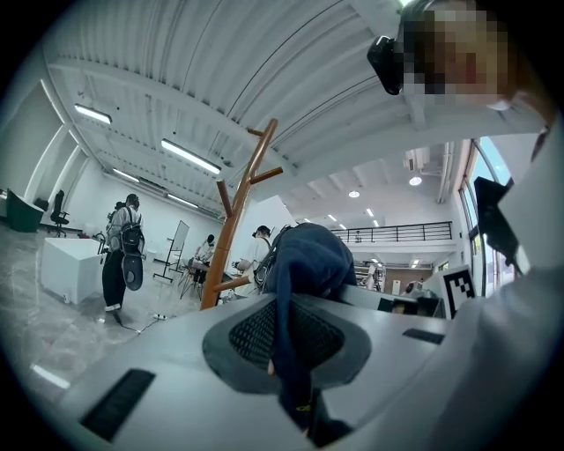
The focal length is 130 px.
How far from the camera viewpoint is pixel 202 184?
3.637m

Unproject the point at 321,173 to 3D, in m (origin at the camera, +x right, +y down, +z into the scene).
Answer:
(0.610, -0.825, 1.952)

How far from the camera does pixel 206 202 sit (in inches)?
189.64

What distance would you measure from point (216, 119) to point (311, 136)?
134.0 centimetres

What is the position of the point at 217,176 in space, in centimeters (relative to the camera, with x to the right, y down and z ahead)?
(-165.4, -128.2, 308.6)

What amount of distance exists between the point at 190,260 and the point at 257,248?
8.277 ft

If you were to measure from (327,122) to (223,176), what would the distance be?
2.626m

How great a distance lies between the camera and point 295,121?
1.471 metres

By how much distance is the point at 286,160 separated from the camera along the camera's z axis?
7.115ft

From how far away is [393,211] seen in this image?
5872 mm

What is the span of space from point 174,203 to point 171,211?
41.8 cm

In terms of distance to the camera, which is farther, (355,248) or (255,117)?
(355,248)

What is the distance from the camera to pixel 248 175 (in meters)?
0.334

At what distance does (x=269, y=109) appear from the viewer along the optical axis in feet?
4.435

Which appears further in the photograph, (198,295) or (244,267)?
(198,295)

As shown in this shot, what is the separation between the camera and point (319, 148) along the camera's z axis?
1801 millimetres

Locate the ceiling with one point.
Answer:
[292, 78]

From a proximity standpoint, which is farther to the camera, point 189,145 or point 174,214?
point 174,214
